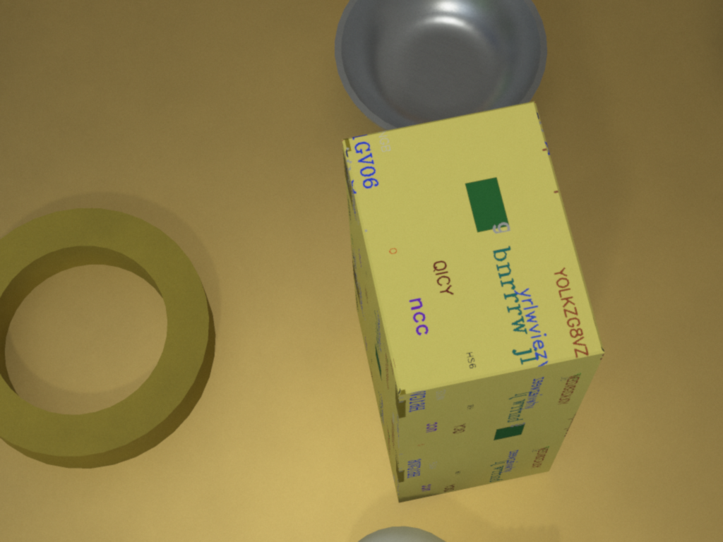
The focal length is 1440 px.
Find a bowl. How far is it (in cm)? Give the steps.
Pixel: (438, 57)
Edge pixels: (337, 65), (545, 65)
Apparent span = 545 - 337 = 208 px
True span ~ 9.4 cm
Distance = focal length * true span / apparent span = 1440 * 9.4 / 208 = 65.1 cm
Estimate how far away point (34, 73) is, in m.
0.688
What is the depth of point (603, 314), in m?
0.640
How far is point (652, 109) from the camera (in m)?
0.674
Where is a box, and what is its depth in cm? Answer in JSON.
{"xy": [468, 298], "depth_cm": 45.6}
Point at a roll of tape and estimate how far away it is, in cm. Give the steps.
Pixel: (175, 365)
Edge pixels: (107, 209), (107, 465)
Apparent span = 465 - 209 = 256 px
True span ~ 11.2 cm
Distance = focal length * true span / apparent span = 1440 * 11.2 / 256 = 63.0 cm
